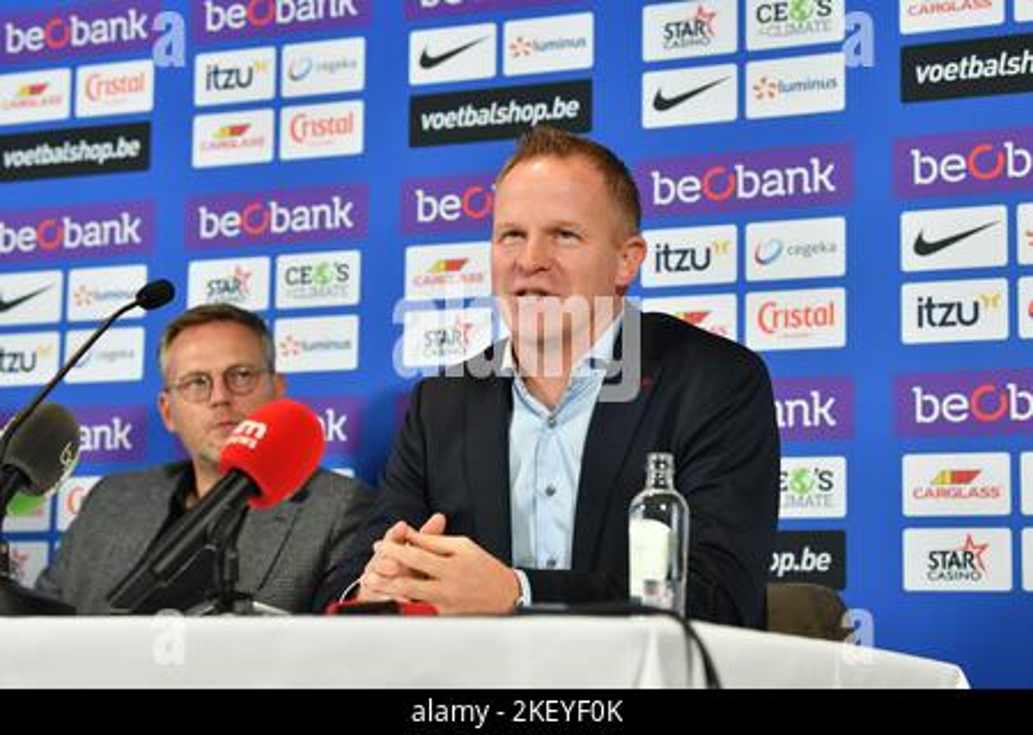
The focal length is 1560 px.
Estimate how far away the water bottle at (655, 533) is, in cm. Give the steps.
Edge pixels: (658, 452), (658, 608)
True size across the line of sight ~ 20.8 cm
Apparent size = 608 - 452 = 156 px
Depth = focal length * true size / apparent size = 1560 * 20.8 / 156 = 208.0 cm
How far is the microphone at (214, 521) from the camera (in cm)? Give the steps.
Edge pixels: (305, 404), (144, 615)
True size across the line of sight ~ 31.7 cm
Apparent size = sqrt((305 - 144)**2 + (615 - 404)**2) = 265 px
Depth = focal length * true size / apparent size = 1560 * 31.7 / 265 = 186.6 cm
